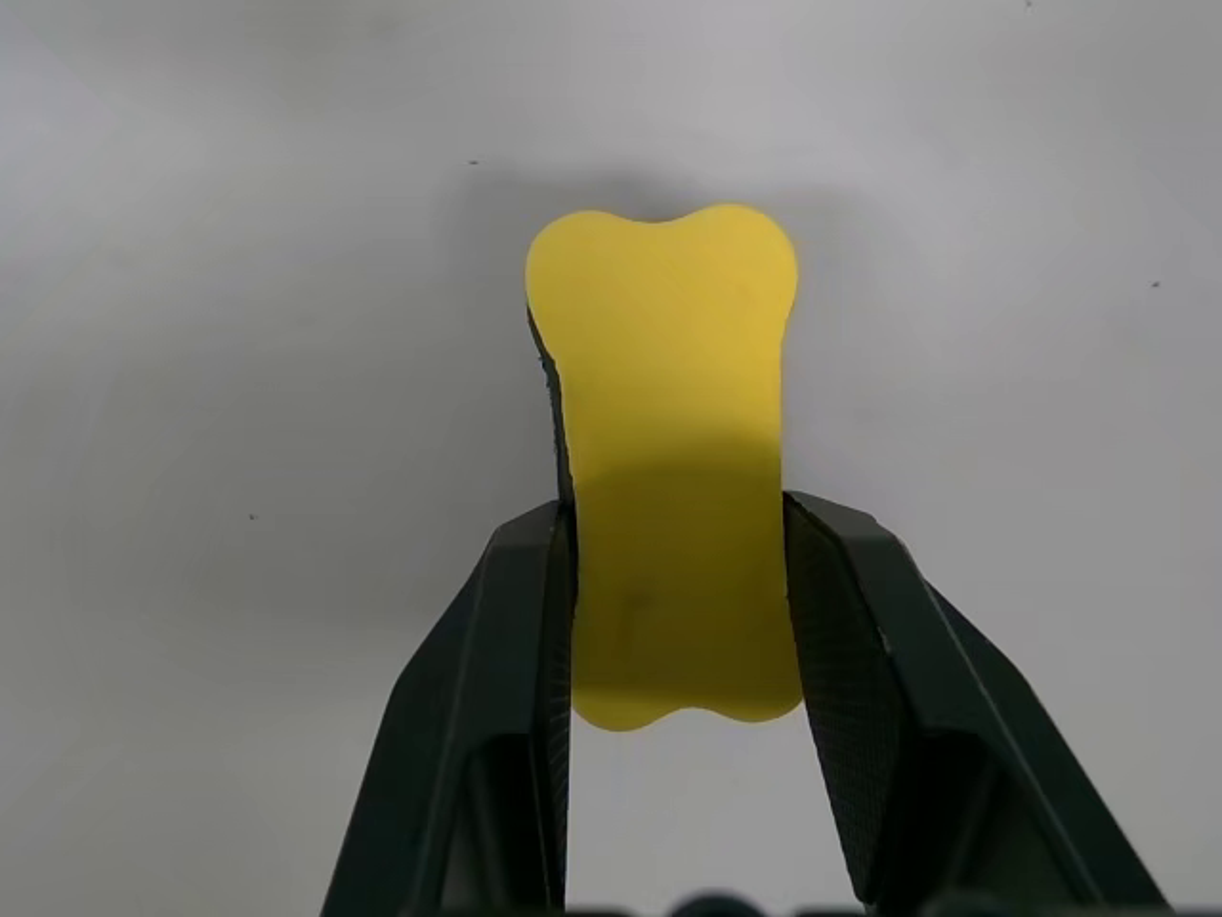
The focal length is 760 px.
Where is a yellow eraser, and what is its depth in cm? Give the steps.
Location: (659, 316)
Edge pixels: (658, 223), (684, 706)
Span in pixels = sqrt((684 - 658)**2 + (706 - 223)**2) = 484 px
Physical span ~ 6.0 cm
Depth = focal length * physical span / span in pixels = 760 * 6.0 / 484 = 9.4 cm
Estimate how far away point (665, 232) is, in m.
0.09
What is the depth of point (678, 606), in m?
0.09
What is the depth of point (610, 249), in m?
0.09
